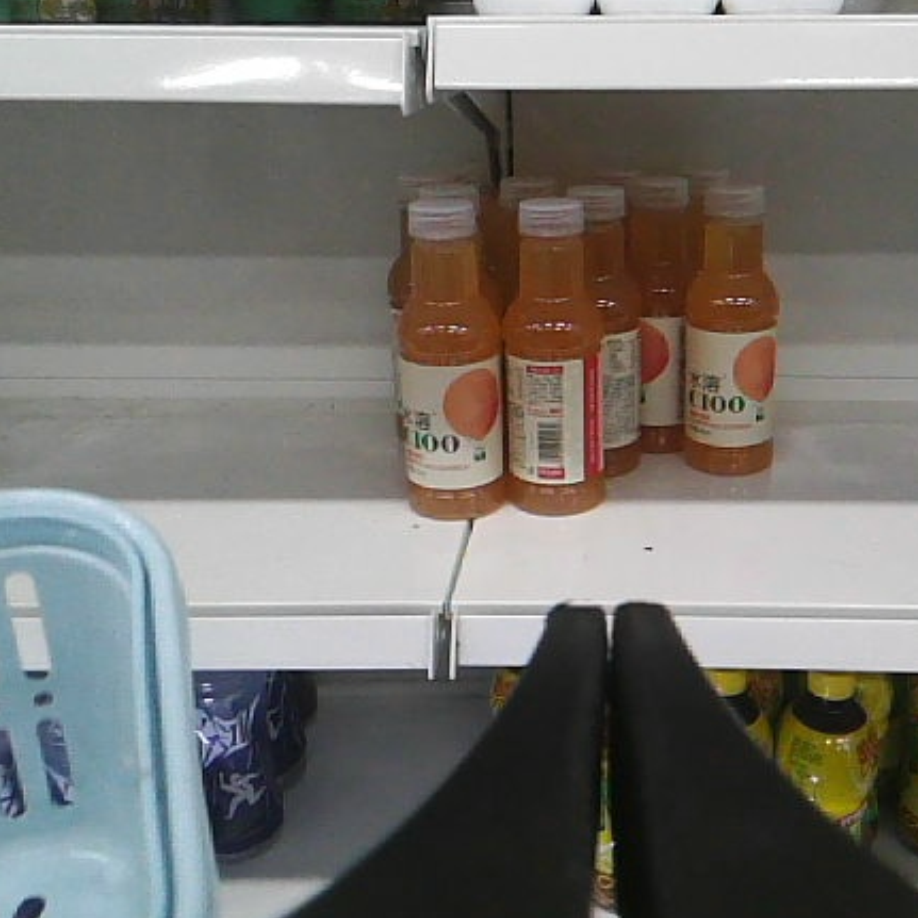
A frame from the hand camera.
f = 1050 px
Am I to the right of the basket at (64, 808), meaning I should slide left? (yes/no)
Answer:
yes
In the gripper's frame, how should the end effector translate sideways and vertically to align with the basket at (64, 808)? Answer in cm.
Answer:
left by 18.9 cm / down by 19.5 cm
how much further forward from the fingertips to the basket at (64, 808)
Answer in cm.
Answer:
20.5 cm
